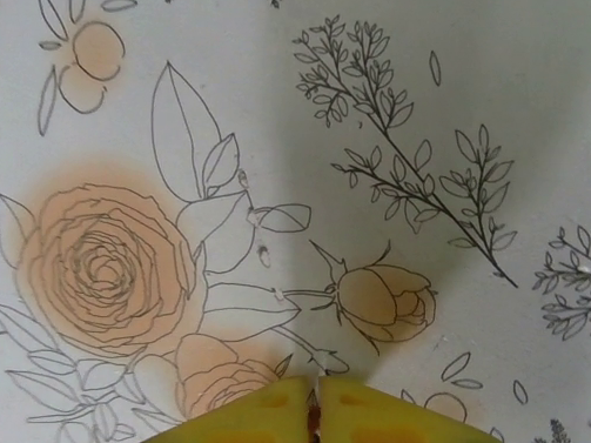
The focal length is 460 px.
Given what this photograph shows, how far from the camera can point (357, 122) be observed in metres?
0.082

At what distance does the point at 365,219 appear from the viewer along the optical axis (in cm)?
8.6

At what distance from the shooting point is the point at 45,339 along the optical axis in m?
0.102

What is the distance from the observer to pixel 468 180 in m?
0.081

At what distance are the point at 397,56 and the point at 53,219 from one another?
0.075 metres

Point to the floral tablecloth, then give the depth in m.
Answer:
(457, 84), 0.078 m

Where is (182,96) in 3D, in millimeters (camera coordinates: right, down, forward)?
(-21, -23, 86)

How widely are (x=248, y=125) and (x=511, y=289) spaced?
5.8cm

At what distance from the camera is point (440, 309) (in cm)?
8.7

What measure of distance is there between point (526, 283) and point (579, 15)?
0.153 feet

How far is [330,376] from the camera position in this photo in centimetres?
8.7

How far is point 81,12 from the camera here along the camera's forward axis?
8.6cm

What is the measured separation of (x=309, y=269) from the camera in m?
0.089

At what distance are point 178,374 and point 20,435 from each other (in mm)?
44

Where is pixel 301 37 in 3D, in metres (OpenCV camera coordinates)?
(0.001, -0.033, 0.081)
